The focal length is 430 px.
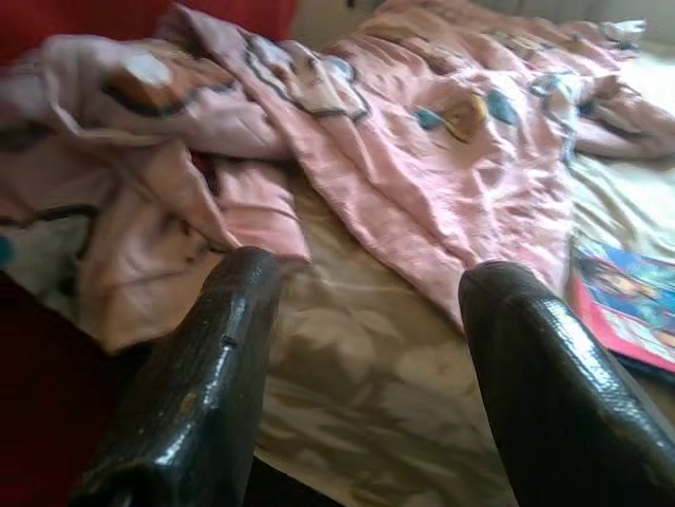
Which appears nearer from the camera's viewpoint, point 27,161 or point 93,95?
point 93,95

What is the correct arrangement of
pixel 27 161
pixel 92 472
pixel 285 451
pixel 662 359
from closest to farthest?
pixel 92 472 → pixel 662 359 → pixel 27 161 → pixel 285 451

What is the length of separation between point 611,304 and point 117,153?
44.2cm

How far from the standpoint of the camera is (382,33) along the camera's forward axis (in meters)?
0.941

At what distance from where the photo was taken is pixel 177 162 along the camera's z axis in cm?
35.9

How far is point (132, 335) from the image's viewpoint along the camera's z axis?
335 millimetres

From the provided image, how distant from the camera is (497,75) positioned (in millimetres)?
594

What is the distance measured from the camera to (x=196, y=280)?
355 mm

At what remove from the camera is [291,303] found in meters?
0.363

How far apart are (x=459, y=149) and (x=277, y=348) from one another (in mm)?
320

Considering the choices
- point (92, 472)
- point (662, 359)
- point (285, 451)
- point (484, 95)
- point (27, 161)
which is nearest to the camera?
point (92, 472)

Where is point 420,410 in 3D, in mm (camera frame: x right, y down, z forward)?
(68, 128, 347)

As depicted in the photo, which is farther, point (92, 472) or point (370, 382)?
point (370, 382)

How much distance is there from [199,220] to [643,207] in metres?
0.529

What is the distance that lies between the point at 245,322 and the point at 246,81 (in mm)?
420

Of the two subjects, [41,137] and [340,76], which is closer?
[41,137]

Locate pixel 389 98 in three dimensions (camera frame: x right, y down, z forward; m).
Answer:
(0.072, -0.213, 0.582)

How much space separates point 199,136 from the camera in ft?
1.204

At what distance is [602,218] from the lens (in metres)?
0.490

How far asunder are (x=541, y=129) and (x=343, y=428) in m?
0.430

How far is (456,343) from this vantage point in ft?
1.115

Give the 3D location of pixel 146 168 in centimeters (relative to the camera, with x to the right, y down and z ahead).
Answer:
(-16.3, -7.3, 36.1)

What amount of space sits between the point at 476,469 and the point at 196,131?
1.239 ft
